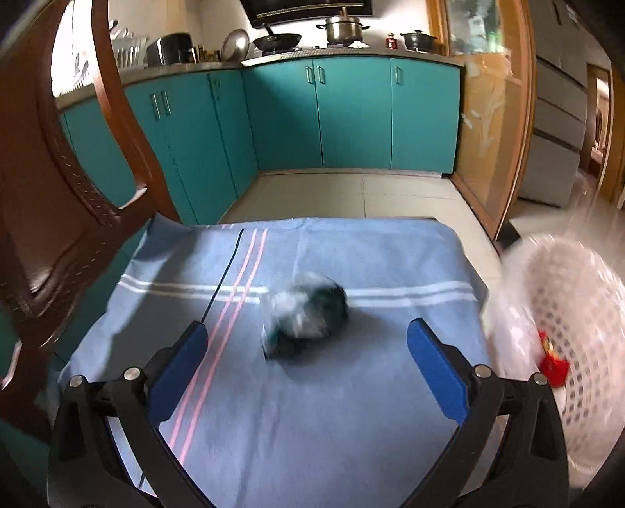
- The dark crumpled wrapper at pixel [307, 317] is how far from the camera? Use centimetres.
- 16.7 centimetres
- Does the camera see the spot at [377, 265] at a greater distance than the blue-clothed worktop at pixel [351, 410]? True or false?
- true
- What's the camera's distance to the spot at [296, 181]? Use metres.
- 1.397 metres
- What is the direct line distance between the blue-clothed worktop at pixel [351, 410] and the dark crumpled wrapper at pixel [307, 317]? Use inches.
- 3.0 inches
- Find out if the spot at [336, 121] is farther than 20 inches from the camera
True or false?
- true
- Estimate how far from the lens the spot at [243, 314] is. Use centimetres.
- 21.5 centimetres
